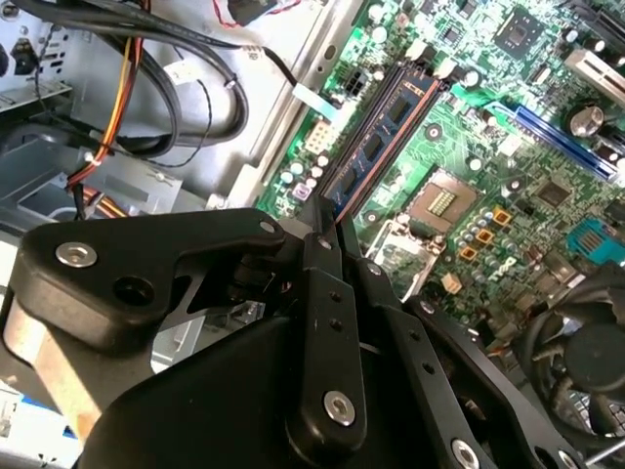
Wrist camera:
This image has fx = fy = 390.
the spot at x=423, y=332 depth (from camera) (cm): 9.6
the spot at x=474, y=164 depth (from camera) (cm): 26.7
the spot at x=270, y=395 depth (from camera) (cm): 6.8
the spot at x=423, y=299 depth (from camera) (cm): 12.1
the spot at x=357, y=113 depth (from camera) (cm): 24.9
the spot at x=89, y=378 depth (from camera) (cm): 6.1
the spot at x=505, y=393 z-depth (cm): 9.2
